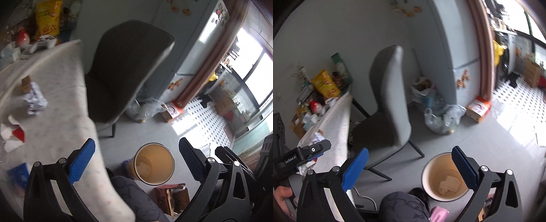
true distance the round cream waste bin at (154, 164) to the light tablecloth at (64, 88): 28.0 in
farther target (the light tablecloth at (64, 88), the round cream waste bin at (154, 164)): the round cream waste bin
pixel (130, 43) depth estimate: 18.7 in
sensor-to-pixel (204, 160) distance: 2.6 in
